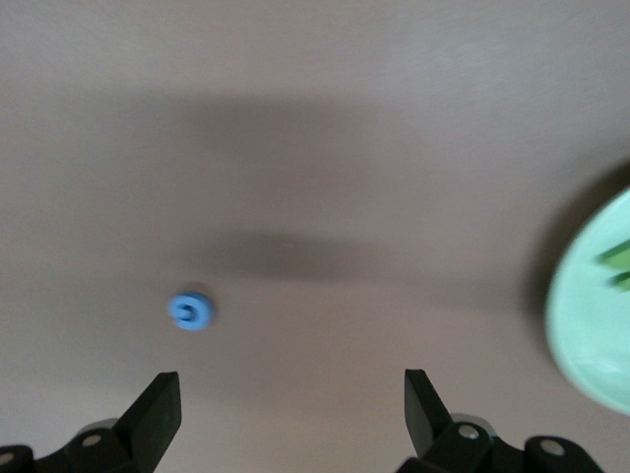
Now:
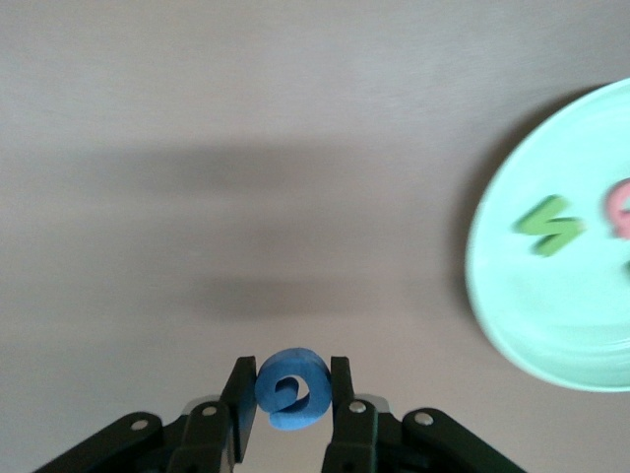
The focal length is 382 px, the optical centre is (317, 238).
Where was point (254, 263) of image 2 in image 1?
[343, 261]
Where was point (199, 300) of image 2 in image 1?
[285, 287]
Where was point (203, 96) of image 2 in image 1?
[324, 100]
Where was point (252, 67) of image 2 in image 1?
[377, 79]
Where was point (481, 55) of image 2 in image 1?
[604, 95]
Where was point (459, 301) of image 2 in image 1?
[529, 318]
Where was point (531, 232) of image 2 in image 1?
[615, 265]
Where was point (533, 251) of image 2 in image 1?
[609, 284]
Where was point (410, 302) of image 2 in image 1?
[483, 313]
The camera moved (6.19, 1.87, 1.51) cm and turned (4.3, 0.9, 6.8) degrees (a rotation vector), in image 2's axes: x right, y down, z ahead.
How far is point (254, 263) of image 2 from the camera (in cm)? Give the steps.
Match in image 1: (343, 261)
Lens distortion: small
With the camera's turn undone = (343, 261) rotated by (-4.3, -0.9, -6.8) degrees = (341, 287)
Shift in x = 341 - 254 = 87 px
Pixels from centre = 341 - 317 = 24 px
Depth = (focal length * move right - pixels from centre * move ahead) / shift = (382 * 6.19 - 24 * 1.51) / 87 = (2364.58 - 36.24) / 87 = 2328.34 / 87 = 26.8 cm
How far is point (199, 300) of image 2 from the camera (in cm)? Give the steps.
Match in image 1: (285, 287)
Lens distortion: small
With the camera's turn undone = (285, 287) rotated by (-4.3, -0.9, -6.8) degrees = (286, 320)
Shift in x = 286 - 199 = 87 px
Pixels from centre = 286 - 317 = -31 px
Depth = (focal length * move right - pixels from centre * move ahead) / shift = (382 * 6.19 - (-31) * 1.51) / 87 = (2364.58 - (-46.81)) / 87 = 2411.39 / 87 = 27.7 cm
